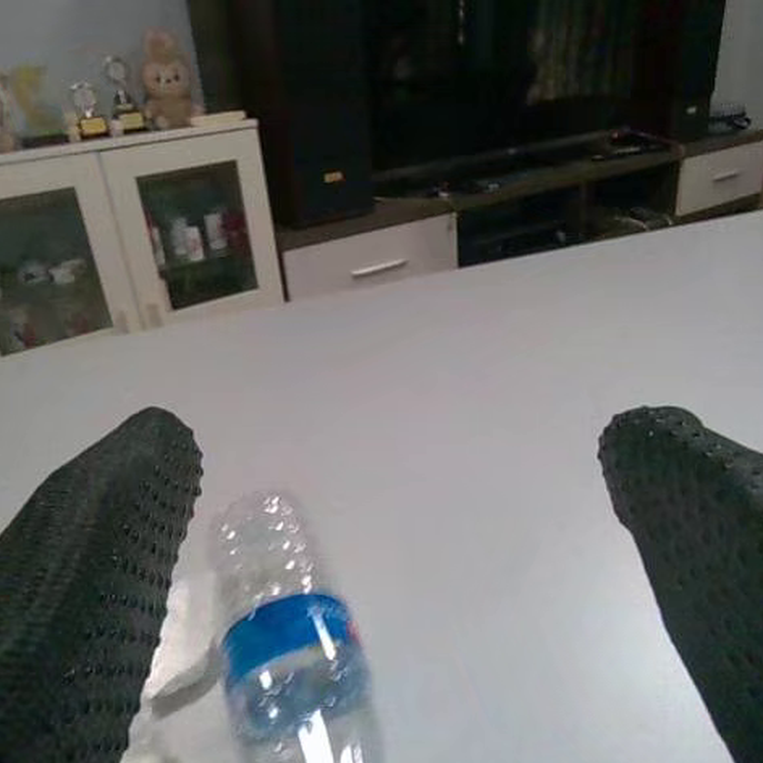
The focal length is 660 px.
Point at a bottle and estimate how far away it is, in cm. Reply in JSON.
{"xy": [298, 679], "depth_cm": 21.0}
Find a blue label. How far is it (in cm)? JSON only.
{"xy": [293, 623], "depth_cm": 21.8}
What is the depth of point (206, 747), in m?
0.219
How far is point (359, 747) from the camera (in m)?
0.208
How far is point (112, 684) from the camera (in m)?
0.069
